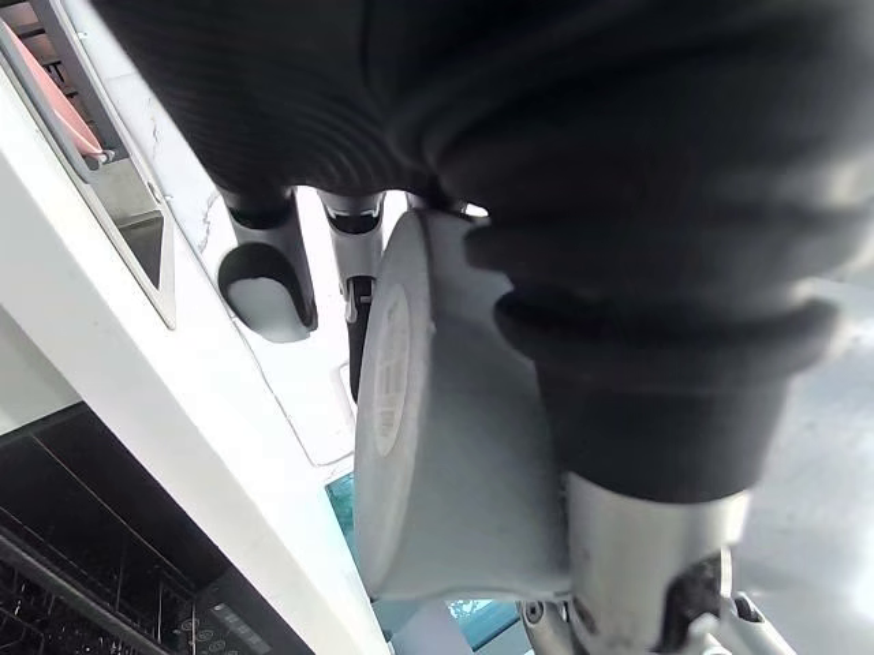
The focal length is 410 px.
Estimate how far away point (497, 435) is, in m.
0.07
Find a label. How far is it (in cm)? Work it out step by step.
Location: (392, 351)
Endpoints: (386, 455), (397, 286)
Apparent size = √((397 - 386)² + (455 - 286)²) = 169 px
True size ≈ 3.8 cm
Distance from the camera = focal length · true size / apparent size = 410 · 3.8 / 169 = 9.2 cm
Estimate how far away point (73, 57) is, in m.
0.43
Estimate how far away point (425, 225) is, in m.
0.08
